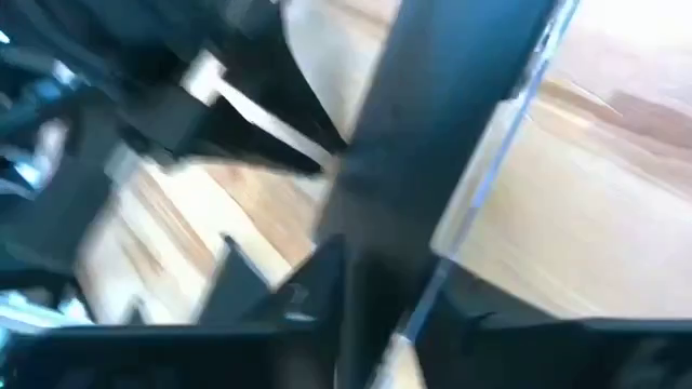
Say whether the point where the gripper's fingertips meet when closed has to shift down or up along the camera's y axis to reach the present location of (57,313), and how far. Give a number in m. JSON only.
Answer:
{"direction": "down", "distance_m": 0.107}

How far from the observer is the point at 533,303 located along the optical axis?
5.49 inches

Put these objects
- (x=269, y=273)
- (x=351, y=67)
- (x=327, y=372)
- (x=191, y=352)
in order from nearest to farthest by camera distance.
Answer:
(x=191, y=352) → (x=327, y=372) → (x=351, y=67) → (x=269, y=273)

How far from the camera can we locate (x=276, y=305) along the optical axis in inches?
2.50

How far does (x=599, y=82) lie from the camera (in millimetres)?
128

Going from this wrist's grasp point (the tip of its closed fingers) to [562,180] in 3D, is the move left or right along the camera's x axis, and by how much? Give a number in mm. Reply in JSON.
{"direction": "right", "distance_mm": 73}

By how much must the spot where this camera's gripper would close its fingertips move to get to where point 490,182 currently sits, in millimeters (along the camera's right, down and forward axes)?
(51, -24, 41)

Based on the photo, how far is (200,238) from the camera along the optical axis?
0.881 feet

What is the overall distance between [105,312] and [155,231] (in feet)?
0.447

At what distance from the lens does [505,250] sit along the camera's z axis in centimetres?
14.6

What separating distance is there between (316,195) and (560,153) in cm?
12.3

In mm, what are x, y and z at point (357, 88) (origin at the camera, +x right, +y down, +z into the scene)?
(6, -58, 189)

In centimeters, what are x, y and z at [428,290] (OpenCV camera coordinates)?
(1.9, 2.1, 7.9)

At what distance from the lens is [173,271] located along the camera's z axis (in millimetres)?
290

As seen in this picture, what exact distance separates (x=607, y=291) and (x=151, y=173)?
1.090 ft

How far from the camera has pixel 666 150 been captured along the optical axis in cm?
11.7

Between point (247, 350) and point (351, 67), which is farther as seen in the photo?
point (351, 67)

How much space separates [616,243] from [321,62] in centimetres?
16.6

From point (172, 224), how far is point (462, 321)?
28.3 centimetres

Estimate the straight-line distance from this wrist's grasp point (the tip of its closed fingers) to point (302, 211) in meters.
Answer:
0.108

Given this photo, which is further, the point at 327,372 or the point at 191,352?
the point at 327,372

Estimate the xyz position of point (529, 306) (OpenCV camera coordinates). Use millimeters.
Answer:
(33, 20, 64)

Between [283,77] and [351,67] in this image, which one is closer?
[283,77]

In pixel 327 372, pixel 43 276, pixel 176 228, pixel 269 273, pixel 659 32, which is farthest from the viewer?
pixel 43 276

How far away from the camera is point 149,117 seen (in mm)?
130

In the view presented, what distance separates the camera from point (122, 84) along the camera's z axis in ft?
0.426

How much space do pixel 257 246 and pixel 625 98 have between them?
202 mm
